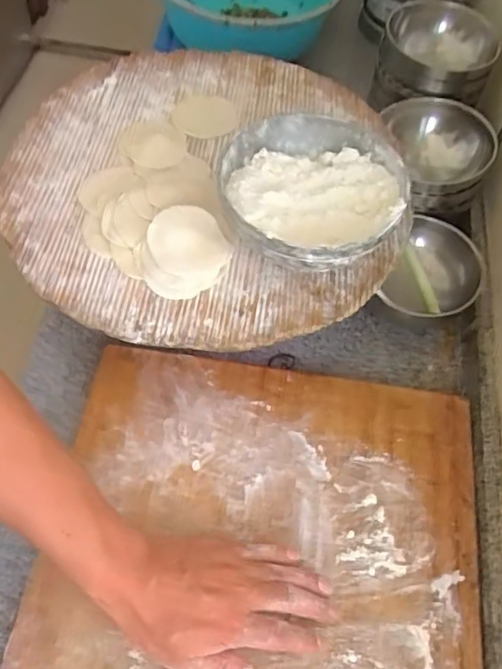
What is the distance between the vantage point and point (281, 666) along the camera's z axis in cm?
46.3

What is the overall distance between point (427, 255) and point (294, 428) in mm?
271

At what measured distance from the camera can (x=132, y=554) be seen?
43.0 centimetres

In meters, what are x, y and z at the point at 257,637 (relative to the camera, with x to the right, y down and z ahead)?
(0.005, 0.234, 0.435)

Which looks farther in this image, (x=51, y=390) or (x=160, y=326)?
(x=51, y=390)

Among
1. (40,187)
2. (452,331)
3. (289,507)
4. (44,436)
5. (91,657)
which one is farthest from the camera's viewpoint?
(452,331)

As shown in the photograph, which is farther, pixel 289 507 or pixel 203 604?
pixel 289 507

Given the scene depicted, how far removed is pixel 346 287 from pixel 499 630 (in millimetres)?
323

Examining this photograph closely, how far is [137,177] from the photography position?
59.2cm

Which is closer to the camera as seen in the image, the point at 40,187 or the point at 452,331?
the point at 40,187

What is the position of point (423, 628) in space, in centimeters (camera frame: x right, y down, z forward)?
(14.8, 25.3, 48.1)

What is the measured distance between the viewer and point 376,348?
0.652 meters

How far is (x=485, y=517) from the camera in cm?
52.1

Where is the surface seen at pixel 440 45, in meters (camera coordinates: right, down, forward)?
(0.241, -0.367, 0.725)

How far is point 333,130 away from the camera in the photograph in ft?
1.820

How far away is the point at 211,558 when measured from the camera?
1.531 feet

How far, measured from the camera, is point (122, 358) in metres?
0.607

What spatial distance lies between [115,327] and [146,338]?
3.0cm

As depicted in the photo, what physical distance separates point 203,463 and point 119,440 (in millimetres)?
85

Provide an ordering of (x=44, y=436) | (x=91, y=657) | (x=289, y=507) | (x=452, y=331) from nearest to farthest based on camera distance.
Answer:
(x=44, y=436) < (x=91, y=657) < (x=289, y=507) < (x=452, y=331)

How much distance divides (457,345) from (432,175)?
20.8 cm

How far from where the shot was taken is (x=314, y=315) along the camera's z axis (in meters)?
0.523

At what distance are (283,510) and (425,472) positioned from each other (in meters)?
0.145
